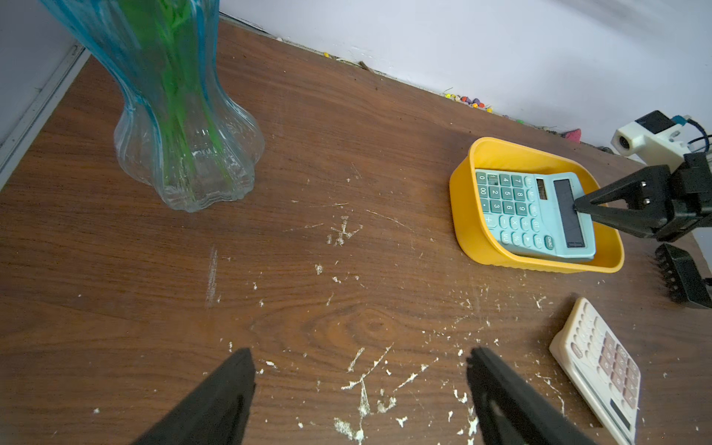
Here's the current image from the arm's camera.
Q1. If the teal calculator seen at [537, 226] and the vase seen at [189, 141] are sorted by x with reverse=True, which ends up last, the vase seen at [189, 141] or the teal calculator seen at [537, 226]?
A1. the vase

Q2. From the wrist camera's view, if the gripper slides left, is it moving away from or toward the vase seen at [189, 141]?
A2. toward

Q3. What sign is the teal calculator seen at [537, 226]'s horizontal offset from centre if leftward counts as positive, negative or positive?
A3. negative

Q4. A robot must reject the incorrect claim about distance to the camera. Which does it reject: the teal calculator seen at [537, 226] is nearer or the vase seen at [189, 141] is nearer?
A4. the teal calculator is nearer

